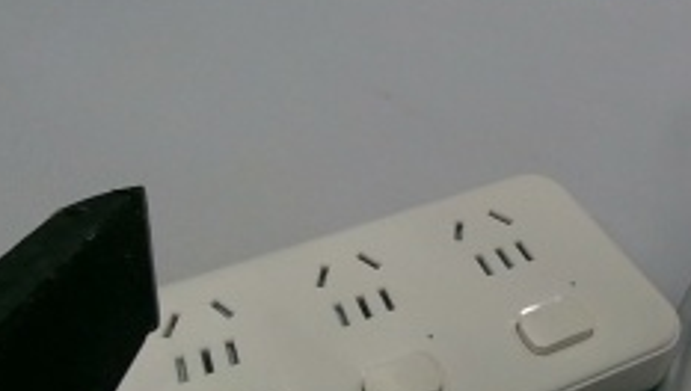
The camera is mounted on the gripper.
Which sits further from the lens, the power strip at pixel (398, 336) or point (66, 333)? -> the power strip at pixel (398, 336)
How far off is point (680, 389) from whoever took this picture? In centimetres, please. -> 17.2 centimetres
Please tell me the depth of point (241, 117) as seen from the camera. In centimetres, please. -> 28.0 centimetres
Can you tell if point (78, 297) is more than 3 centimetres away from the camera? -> yep
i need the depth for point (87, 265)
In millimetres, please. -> 77 millimetres
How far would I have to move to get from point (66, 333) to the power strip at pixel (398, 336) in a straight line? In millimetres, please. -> 102 millimetres
